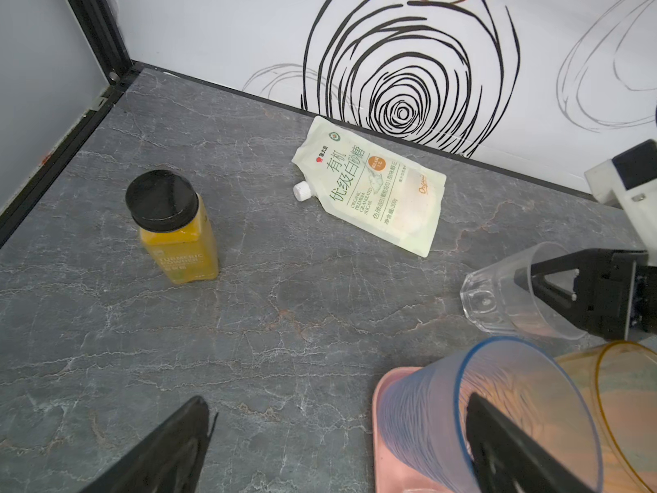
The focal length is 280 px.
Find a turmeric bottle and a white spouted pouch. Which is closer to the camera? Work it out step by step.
Turmeric bottle: pixel (164, 202), depth ≈ 19.0 cm
White spouted pouch: pixel (375, 189), depth ≈ 36.6 cm
Depths: 19.0 < 36.6
Closer to the camera: turmeric bottle
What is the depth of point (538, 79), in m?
0.389
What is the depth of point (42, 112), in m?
0.334
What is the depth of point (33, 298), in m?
0.240
